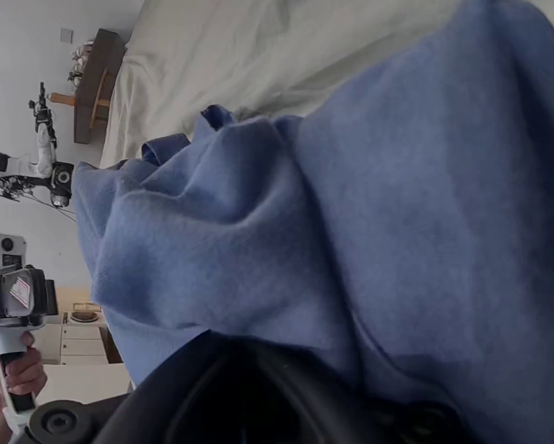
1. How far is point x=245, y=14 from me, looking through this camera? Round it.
I'd estimate 14 centimetres.
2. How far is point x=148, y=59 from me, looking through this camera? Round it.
I'd estimate 39 centimetres.
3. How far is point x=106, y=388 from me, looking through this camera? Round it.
I'd estimate 177 centimetres.
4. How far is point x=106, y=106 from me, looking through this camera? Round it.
I'd estimate 134 centimetres.
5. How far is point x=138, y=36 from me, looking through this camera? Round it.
I'd estimate 70 centimetres.
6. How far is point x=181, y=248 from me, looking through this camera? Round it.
I'd estimate 8 centimetres.
